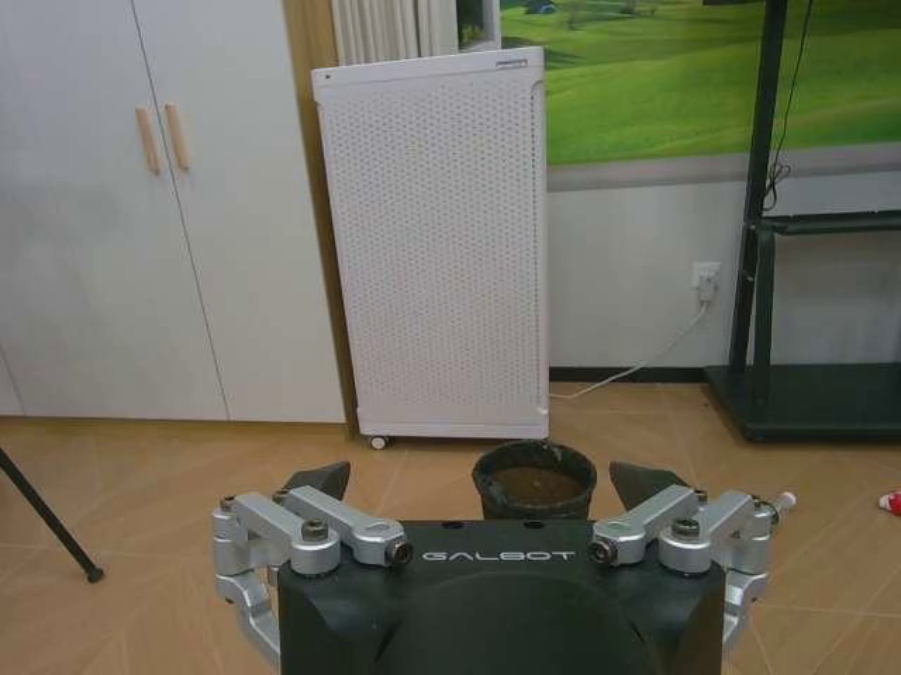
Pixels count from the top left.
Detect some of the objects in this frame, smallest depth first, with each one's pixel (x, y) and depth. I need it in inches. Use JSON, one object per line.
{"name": "black bucket", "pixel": [539, 480], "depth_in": 46.1}
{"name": "black metal stand", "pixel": [93, 574], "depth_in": 47.8}
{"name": "white air purifier", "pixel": [437, 166], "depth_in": 53.4}
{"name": "black metal stand", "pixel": [765, 401], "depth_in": 63.3}
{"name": "white cabinet", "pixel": [159, 258], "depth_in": 63.5}
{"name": "white curtain", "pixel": [365, 30], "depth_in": 63.5}
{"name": "green landscape picture", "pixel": [627, 79], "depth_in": 66.0}
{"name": "white power plug", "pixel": [707, 287], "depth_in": 71.7}

